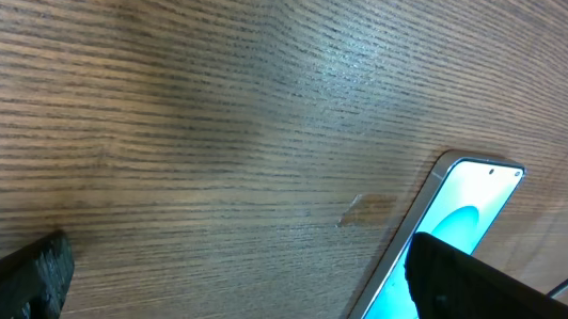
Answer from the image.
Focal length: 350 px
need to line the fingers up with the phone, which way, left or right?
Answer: Right
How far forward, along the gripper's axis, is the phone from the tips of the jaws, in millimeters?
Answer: Roughly 68 millimetres
